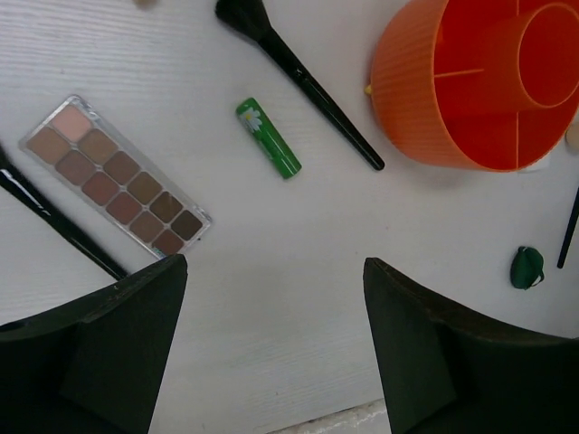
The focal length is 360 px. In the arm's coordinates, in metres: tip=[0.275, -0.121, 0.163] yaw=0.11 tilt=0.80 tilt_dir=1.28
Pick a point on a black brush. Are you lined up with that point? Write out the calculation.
Black brush: at (246, 15)
Where the gripper would land if lowered vertically: (211, 216)
Gap right in the image ≈ 0.025 m
Gap up in the image ≈ 0.147 m
Image right, in the arm's axes = (cos(yaw), sin(yaw)) = (cos(0.11), sin(0.11)) = (0.994, 0.110)
Image up, in the arm's axes = (-sin(yaw), cos(yaw)) = (-0.110, 0.994)
Move = gap right × image right + gap up × image up = 0.025 × (0.994, 0.110) + 0.147 × (-0.110, 0.994) = (0.009, 0.149) m
Goal = tip + move = (0.275, -0.121) + (0.009, 0.149) = (0.284, 0.028) m
Distance to move = √(0.009² + 0.149²) = 0.149 m
Lined up (within 0.02 m)? 0.149 ≥ 0.02, so no
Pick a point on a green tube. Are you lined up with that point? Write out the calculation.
Green tube: at (250, 112)
Where the gripper would land if lowered vertically: (211, 216)
Gap right in the image ≈ 0.028 m
Gap up in the image ≈ 0.079 m
Image right, in the arm's axes = (cos(yaw), sin(yaw)) = (cos(0.11), sin(0.11)) = (0.994, 0.110)
Image up, in the arm's axes = (-sin(yaw), cos(yaw)) = (-0.110, 0.994)
Move = gap right × image right + gap up × image up = 0.028 × (0.994, 0.110) + 0.079 × (-0.110, 0.994) = (0.019, 0.082) m
Goal = tip + move = (0.275, -0.121) + (0.019, 0.082) = (0.294, -0.039) m
Distance to move = √(0.019² + 0.082²) = 0.084 m
Lined up (within 0.02 m)? 0.084 ≥ 0.02, so no
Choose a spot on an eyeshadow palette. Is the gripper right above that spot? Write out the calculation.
Eyeshadow palette: at (75, 144)
Where the gripper would land if lowered vertically: (211, 216)
Gap right in the image ≈ -0.092 m
Gap up in the image ≈ 0.054 m
Image right, in the arm's axes = (cos(yaw), sin(yaw)) = (cos(0.11), sin(0.11)) = (0.994, 0.110)
Image up, in the arm's axes = (-sin(yaw), cos(yaw)) = (-0.110, 0.994)
Move = gap right × image right + gap up × image up = -0.092 × (0.994, 0.110) + 0.054 × (-0.110, 0.994) = (-0.097, 0.044) m
Goal = tip + move = (0.275, -0.121) + (-0.097, 0.044) = (0.178, -0.077) m
Distance to move = √((-0.097)² + 0.044²) = 0.107 m
Lined up (within 0.02 m)? 0.107 ≥ 0.02, so no
